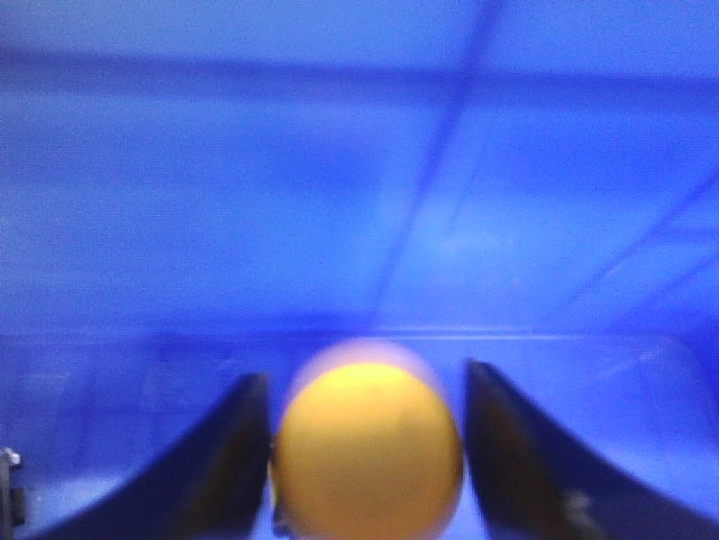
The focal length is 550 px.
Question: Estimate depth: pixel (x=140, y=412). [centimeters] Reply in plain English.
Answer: Close to 17.3 cm.

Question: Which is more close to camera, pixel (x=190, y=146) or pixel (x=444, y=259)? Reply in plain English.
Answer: Pixel (x=190, y=146) is nearer.

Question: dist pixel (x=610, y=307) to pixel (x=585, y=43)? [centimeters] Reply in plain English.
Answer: Just about 11.4 cm.

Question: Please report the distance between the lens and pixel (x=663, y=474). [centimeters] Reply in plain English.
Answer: 18.6 cm.

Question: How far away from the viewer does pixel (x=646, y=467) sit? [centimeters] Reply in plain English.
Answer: Estimated at 18.6 cm.

